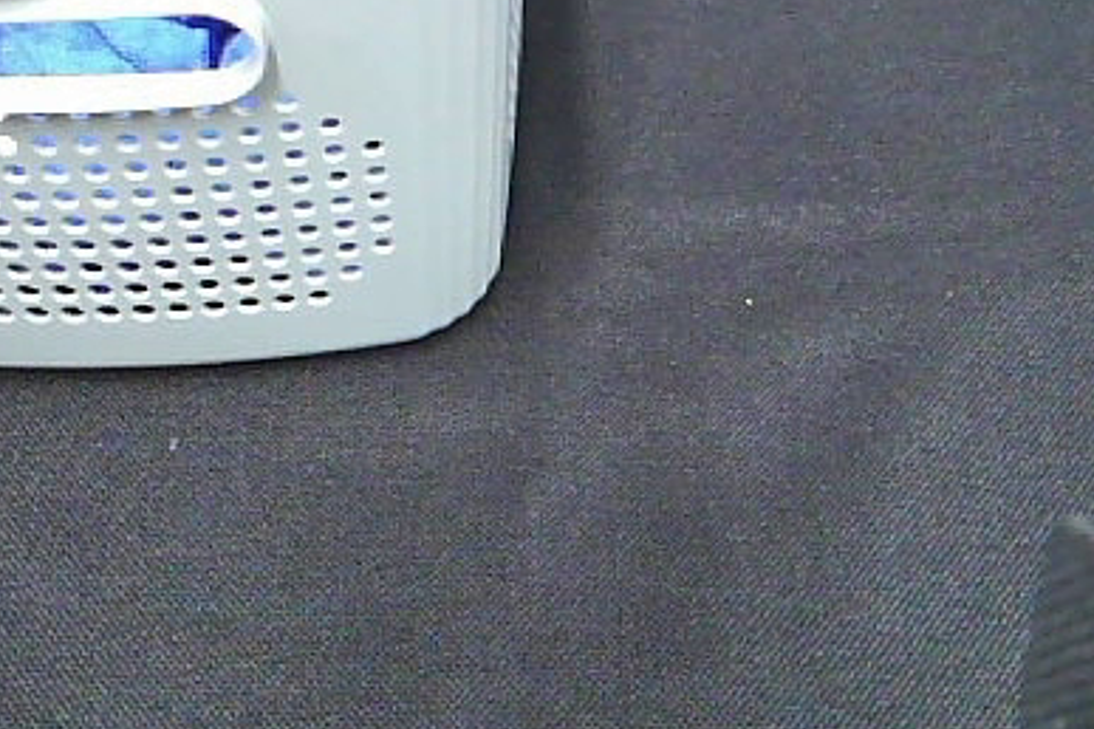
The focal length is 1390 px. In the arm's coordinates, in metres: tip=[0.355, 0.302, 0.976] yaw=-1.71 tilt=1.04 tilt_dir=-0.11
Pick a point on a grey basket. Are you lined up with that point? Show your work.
Grey basket: pixel (168, 179)
Spot straight below the gripper: below the image
Error right in the image ≈ -0.091 m
Error up in the image ≈ 0.193 m
Image right, in the arm's axes = (cos(yaw), sin(yaw)) = (cos(-1.71), sin(-1.71)) = (-0.139, -0.990)
Image up, in the arm's axes = (-sin(yaw), cos(yaw)) = (0.990, -0.139)
Move = error right · image right + error up · image up = -0.091 · (-0.139, -0.990) + 0.193 · (0.990, -0.139) = (0.204, 0.063) m
Target = tip + move = (0.355, 0.302) + (0.204, 0.063) = (0.559, 0.365) m
Distance to move = √(0.204² + 0.063²) = 0.214 m
Lined up (within 0.02 m)? 0.214 ≥ 0.02, so no
